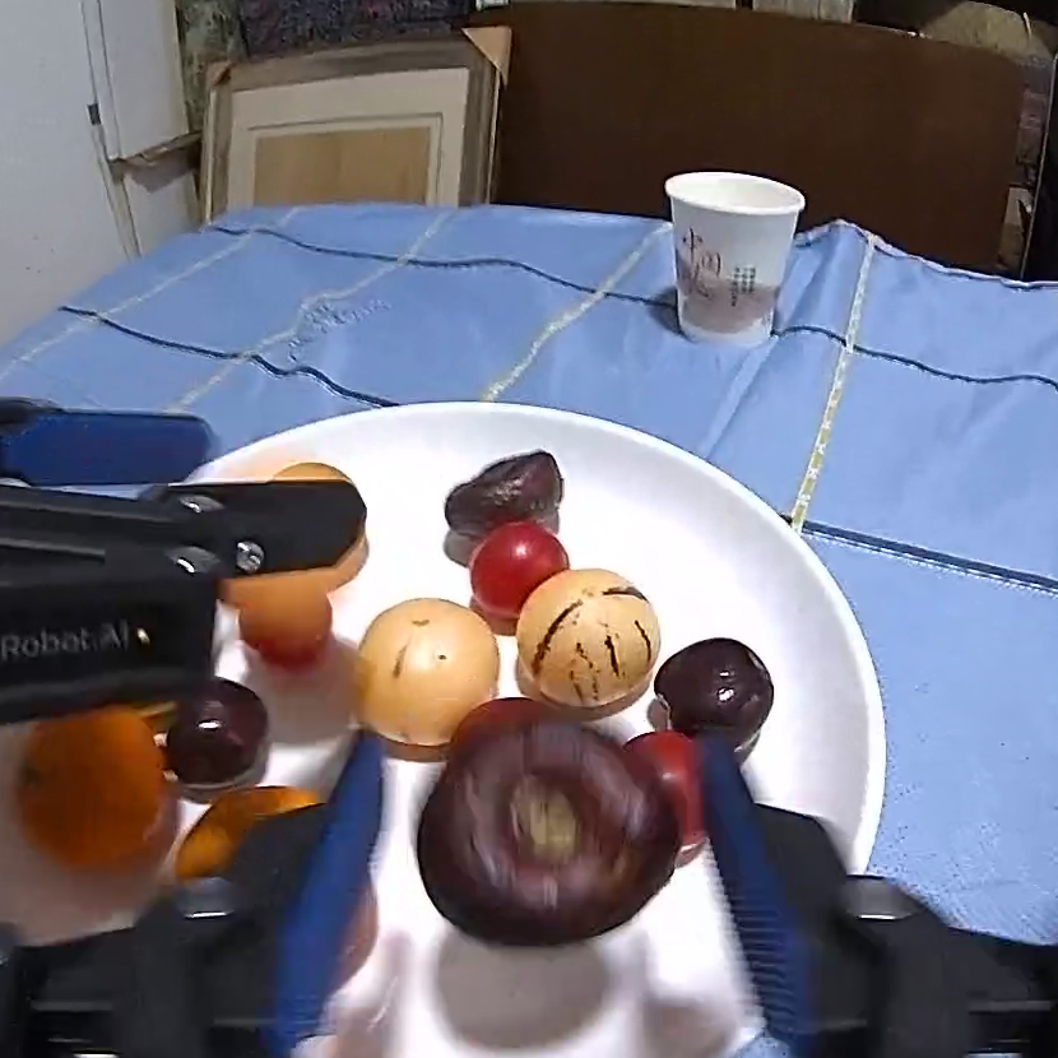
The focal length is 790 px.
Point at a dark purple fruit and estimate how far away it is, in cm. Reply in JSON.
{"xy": [714, 685], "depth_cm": 20.2}
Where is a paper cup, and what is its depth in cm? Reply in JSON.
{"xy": [734, 224], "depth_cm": 35.8}
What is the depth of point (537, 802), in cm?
16.9
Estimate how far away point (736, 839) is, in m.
0.09
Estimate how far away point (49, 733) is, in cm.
16.7
